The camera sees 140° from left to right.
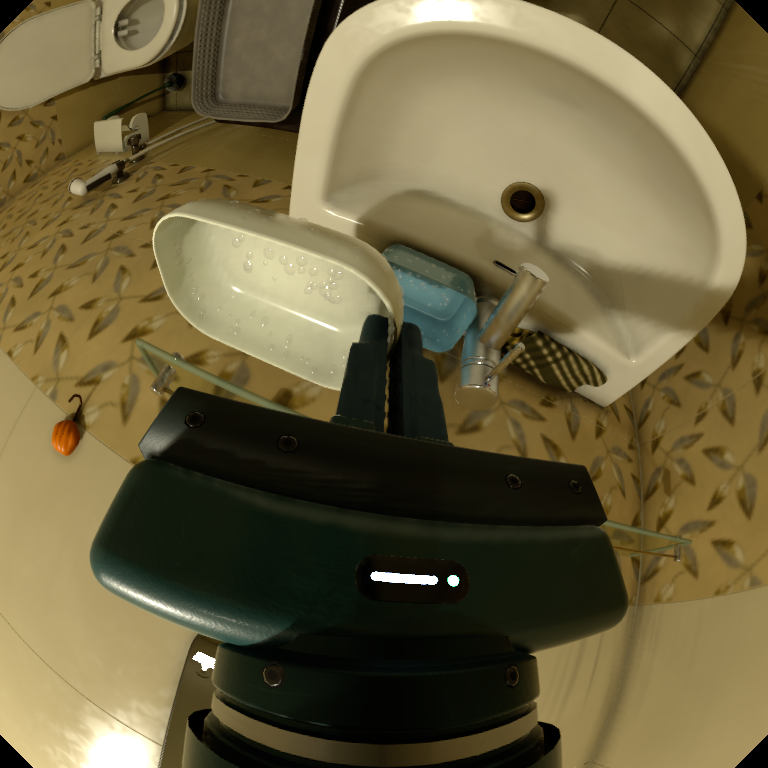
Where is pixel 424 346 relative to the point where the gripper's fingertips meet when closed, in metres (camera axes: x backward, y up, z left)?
(-0.265, 0.027, -0.052)

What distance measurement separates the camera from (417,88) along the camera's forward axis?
25.3cm

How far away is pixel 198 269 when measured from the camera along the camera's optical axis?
15.6 cm

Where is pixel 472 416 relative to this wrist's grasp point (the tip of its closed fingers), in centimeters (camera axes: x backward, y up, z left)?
(-24.0, -6.5, -11.1)

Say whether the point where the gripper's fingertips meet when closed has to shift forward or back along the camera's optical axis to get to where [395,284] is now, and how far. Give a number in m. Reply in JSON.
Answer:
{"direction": "back", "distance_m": 0.034}

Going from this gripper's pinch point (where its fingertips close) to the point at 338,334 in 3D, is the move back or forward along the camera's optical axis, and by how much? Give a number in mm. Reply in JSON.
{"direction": "forward", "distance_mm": 29}

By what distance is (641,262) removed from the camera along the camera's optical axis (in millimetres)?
337

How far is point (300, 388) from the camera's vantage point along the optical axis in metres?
0.348

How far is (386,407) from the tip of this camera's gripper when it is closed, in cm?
22.0

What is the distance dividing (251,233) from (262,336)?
3.31 inches

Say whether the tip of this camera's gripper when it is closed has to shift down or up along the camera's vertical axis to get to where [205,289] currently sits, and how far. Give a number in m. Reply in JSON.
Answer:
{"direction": "up", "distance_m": 0.035}

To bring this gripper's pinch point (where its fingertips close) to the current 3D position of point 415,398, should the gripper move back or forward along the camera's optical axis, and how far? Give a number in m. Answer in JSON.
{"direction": "back", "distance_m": 0.050}

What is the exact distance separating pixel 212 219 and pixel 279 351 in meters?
0.089

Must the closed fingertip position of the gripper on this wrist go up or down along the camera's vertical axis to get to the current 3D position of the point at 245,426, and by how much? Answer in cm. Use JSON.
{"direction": "down", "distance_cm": 3.2}

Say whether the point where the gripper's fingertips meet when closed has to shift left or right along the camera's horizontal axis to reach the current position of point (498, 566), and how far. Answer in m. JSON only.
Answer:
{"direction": "right", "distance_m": 0.018}

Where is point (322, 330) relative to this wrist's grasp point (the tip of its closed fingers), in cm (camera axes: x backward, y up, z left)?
(-2.8, 0.8, 3.8)

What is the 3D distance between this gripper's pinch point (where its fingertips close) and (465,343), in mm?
229

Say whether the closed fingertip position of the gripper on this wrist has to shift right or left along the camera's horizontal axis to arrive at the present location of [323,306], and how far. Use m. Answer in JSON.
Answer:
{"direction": "left", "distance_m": 0.036}

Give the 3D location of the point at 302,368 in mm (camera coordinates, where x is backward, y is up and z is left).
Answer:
(-172, 9, 46)

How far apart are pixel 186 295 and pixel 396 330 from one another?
0.435ft
